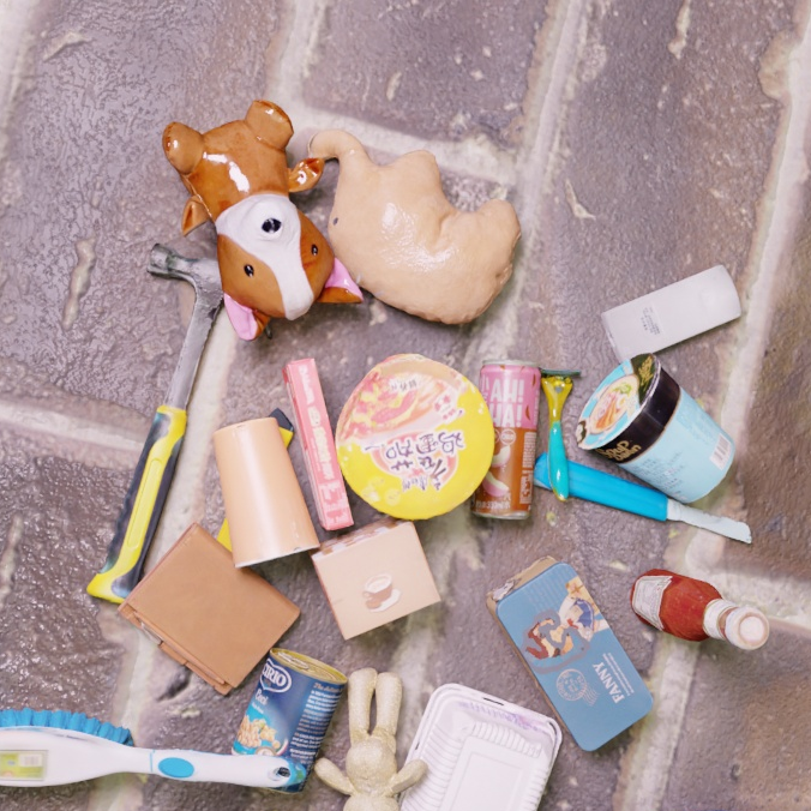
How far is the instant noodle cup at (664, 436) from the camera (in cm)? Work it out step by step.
Edge pixels: (601, 381), (706, 495)
True size parallel to the image plane ≈ 14.7 cm
Size in the image = √((706 - 601)² + (495 - 381)²) = 155 px
Focal length ≈ 1100 px
Depth = focal length · true size / size in the image = 1100 · 14.7 / 155 = 104.3 cm
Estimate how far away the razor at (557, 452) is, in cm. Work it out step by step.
Edge pixels: (567, 371), (557, 497)
True size parallel to the image plane ≈ 12.1 cm
Size in the image = √((567 - 557)² + (497 - 371)²) = 126 px
Depth = focal length · true size / size in the image = 1100 · 12.1 / 126 = 105.6 cm
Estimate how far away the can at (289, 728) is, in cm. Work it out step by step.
Edge pixels: (333, 667), (282, 791)
True size parallel to the image plane ≈ 12.1 cm
Size in the image = √((333 - 282)² + (791 - 667)²) = 134 px
Depth = focal length · true size / size in the image = 1100 · 12.1 / 134 = 99.3 cm
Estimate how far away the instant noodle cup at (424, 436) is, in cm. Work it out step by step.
Edge pixels: (412, 353), (412, 520)
True size parallel to the image plane ≈ 15.1 cm
Size in the image = 520 - 353 = 167 px
Depth = focal length · true size / size in the image = 1100 · 15.1 / 167 = 99.5 cm
